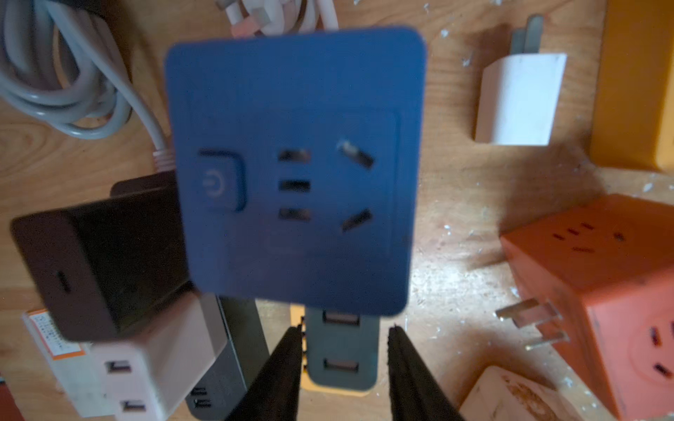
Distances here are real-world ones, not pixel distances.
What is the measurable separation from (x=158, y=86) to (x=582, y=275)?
23.4cm

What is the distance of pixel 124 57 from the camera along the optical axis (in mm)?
144

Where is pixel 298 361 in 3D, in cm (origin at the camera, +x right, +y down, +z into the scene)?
(-1.5, 5.3, 8.5)

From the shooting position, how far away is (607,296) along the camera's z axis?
84mm

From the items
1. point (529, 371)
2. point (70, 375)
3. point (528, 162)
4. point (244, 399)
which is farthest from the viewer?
point (70, 375)

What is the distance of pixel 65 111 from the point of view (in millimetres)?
119

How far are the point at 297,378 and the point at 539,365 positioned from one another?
0.547 ft

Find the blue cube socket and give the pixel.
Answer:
(295, 164)

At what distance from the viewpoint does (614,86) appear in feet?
0.368

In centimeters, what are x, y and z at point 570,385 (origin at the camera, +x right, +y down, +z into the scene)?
(15.2, 11.2, 15.5)

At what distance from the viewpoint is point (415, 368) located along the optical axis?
0.068 metres

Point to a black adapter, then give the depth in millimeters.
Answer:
[98, 266], 81 millimeters

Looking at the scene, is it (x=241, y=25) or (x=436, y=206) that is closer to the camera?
(x=241, y=25)

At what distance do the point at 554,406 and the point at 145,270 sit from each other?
0.748 feet

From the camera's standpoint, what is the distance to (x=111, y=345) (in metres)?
0.093

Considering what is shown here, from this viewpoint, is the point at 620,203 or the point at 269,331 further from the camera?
the point at 269,331

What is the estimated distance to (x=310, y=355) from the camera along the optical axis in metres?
0.082

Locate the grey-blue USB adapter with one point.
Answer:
(341,349)

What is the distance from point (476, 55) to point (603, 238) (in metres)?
0.099

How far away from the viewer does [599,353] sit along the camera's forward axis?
0.294 ft
